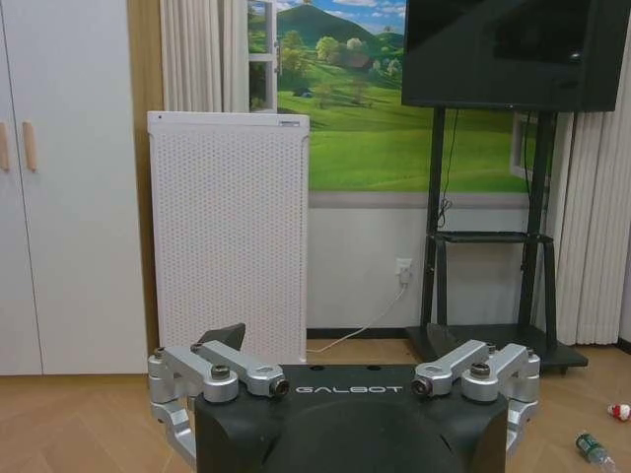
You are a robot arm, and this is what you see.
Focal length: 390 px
Report the depth difference of the surface at <323, 303> with respect to the bottle @ <592, 448>.
(A) 2.7 feet
(B) 0.3 feet
(C) 1.3 feet
(D) 0.6 feet
Answer: A
Please report the distance between the lens and the surface at <332, 158>.
(A) 6.2 feet
(B) 3.3 feet
Answer: A
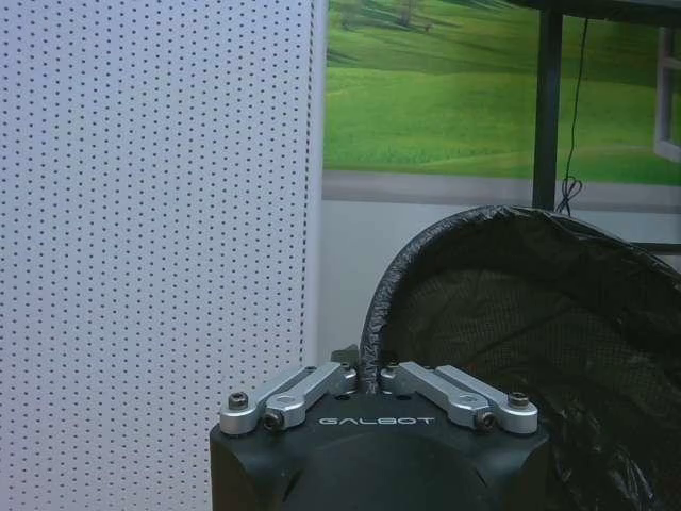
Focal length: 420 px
Report the depth difference of the surface at <477, 39> with respect to the white perforated appliance @ <161, 213>.
(A) 3.3 feet
(B) 1.9 feet
Answer: B
Please report the distance between the lens and the surface at <595, 33>.
(A) 8.7 feet
(B) 4.0 feet
Answer: B
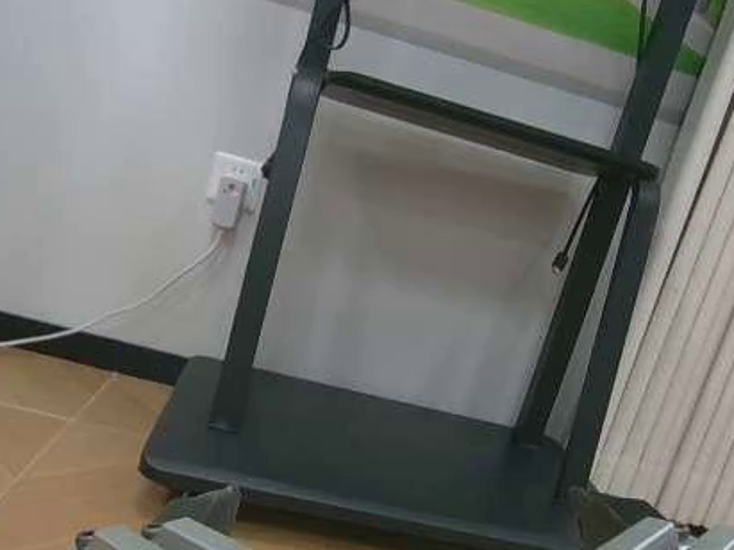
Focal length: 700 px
Please report the distance between the lens and the black stand @ <399, 445>.
(A) 7.2 feet
(B) 3.5 feet
(C) 1.7 feet
Answer: B
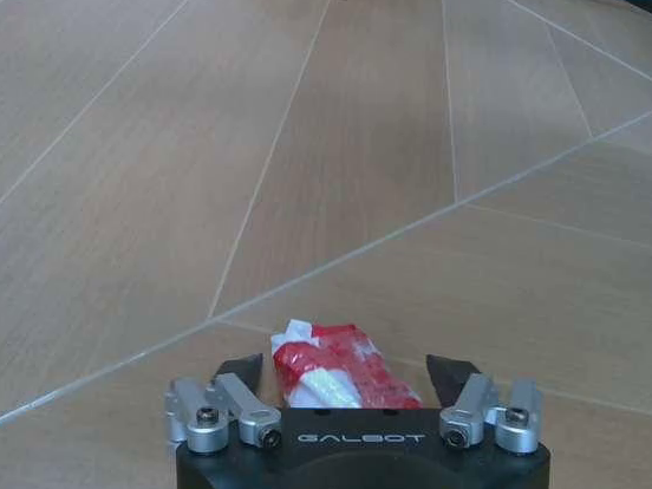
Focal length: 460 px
Please report the distance between the lens and the wood floor @ <306, 154>.
(A) 1.2 feet
(B) 0.6 feet
(C) 0.4 feet
(D) 0.2 feet
Answer: A
